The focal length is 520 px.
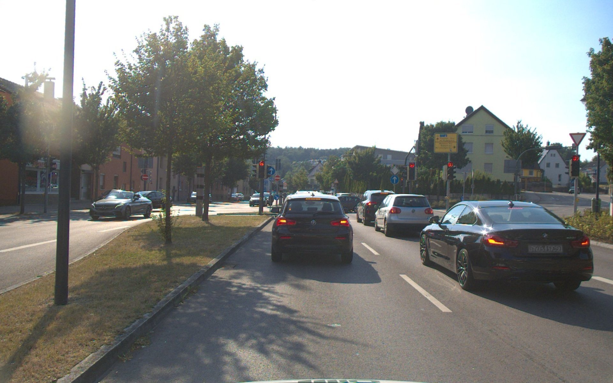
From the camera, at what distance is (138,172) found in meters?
60.7

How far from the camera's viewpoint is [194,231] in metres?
17.9

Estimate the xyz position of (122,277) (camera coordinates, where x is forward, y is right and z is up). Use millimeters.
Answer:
(7931, -2917, -1309)

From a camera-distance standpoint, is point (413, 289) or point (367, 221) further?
point (367, 221)

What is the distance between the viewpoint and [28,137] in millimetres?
27328

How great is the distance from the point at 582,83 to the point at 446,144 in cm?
1266

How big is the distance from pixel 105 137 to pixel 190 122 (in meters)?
28.4

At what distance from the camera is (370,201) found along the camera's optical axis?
24.2 meters

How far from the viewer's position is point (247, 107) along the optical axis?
21001 mm

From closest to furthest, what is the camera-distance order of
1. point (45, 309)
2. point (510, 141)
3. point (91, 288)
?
point (45, 309)
point (91, 288)
point (510, 141)

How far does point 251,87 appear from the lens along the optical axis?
75.1 feet

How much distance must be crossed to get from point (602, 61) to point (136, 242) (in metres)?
17.4

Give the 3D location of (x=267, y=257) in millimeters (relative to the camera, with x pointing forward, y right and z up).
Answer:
(11869, -1015, -1525)

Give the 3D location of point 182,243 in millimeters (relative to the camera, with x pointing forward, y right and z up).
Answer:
(13113, -3280, -1329)

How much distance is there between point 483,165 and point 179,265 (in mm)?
71249

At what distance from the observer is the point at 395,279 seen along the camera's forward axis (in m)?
9.10

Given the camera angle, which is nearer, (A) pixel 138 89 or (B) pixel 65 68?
(B) pixel 65 68

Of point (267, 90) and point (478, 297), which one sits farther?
point (267, 90)

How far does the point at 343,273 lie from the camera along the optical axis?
9860 mm

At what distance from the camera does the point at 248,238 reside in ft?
51.7

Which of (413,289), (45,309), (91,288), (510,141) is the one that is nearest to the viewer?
(45,309)

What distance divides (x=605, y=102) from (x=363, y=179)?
4782cm

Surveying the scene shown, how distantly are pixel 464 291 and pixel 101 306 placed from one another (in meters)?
5.24
